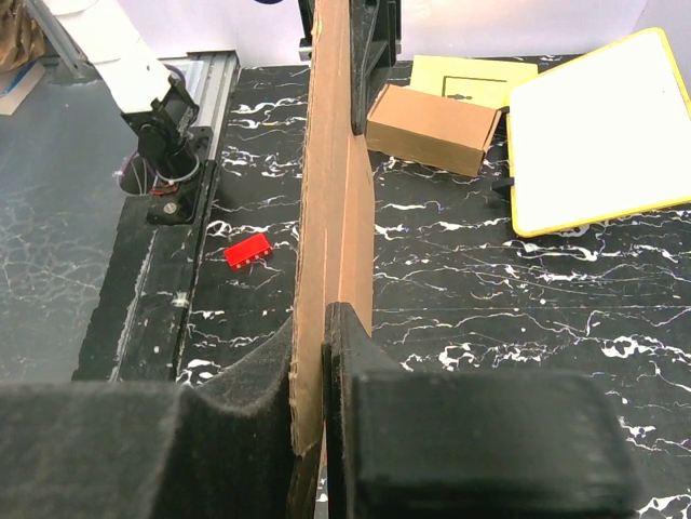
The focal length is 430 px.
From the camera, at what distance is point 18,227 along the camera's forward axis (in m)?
0.628

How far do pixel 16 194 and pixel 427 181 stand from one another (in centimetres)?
64.2

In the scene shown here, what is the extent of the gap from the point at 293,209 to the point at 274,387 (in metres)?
0.557

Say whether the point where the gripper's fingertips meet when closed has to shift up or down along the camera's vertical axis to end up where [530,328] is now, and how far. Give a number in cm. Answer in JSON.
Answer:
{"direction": "down", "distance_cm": 6.1}

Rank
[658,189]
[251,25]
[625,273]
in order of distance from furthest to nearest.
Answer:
[251,25]
[625,273]
[658,189]

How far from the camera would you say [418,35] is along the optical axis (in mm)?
785

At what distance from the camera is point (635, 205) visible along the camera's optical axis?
18.66 inches

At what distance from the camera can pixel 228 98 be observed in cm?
76.2

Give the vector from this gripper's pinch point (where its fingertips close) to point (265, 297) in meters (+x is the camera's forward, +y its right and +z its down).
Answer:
(0.396, -0.096, 0.027)

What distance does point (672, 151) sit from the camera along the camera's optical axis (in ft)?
1.569

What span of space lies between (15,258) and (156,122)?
0.292 m

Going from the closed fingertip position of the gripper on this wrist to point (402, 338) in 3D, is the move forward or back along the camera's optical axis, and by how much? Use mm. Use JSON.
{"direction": "forward", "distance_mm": 360}

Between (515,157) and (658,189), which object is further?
(515,157)

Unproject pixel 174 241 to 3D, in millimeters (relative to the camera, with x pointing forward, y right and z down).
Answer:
(600, -243, -31)

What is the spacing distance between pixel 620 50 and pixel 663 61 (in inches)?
2.70

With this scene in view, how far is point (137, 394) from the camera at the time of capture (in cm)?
3.3

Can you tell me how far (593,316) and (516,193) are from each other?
0.611ft

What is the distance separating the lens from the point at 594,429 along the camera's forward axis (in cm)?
3.2

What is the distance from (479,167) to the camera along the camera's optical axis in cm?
62.0

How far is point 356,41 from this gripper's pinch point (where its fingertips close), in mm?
205

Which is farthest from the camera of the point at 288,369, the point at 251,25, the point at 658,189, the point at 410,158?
the point at 251,25

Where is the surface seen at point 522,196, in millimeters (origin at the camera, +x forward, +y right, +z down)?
(570, 237, -90)

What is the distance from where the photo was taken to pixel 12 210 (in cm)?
64.5

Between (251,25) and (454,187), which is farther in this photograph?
(251,25)

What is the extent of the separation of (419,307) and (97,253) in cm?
45.1

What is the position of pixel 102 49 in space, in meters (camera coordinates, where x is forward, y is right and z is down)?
(0.466, -0.271, -0.237)

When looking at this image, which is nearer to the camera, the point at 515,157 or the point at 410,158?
the point at 515,157
